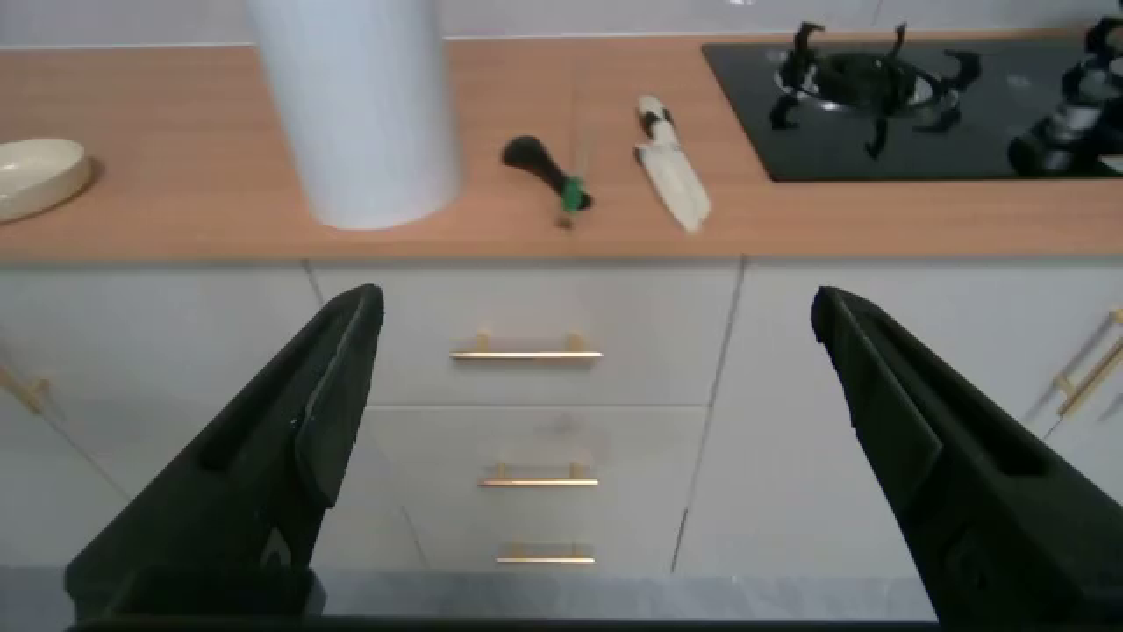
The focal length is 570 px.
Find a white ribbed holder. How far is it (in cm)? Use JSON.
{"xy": [357, 107], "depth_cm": 42.1}
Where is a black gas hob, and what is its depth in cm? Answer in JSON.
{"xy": [913, 97], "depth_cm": 64.8}
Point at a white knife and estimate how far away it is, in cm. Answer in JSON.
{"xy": [669, 162], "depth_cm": 53.9}
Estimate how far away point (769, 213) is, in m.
0.505
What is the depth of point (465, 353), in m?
0.568
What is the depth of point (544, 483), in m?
0.699
